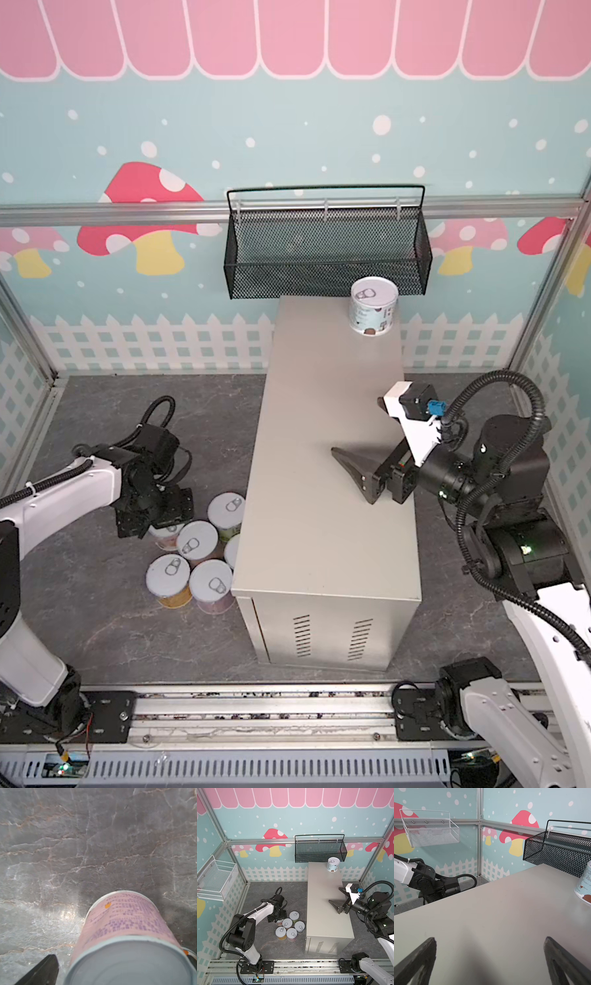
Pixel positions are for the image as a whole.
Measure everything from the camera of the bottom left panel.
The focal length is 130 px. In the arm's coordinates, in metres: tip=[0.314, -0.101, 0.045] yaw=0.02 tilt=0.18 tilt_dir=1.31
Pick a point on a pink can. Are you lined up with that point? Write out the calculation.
Pink can: at (123, 920)
Spot straight below the gripper: (116, 964)
Gap right in the image ≈ 0.003 m
Gap up in the image ≈ 0.038 m
Image right, in the arm's axes = (cos(yaw), sin(yaw)) = (cos(0.02), sin(0.02)) = (1.000, 0.020)
Image up, in the arm's axes = (-sin(yaw), cos(yaw)) = (-0.020, 1.000)
Move = gap right × image right + gap up × image up = 0.003 × (1.000, 0.020) + 0.038 × (-0.020, 1.000) = (0.002, 0.038) m
New position = tip + move = (0.314, -0.101) + (0.002, 0.038) = (0.316, -0.063) m
Distance to move = √(0.002² + 0.038²) = 0.038 m
Lined up (within 0.02 m)? 0.038 ≥ 0.02, so no
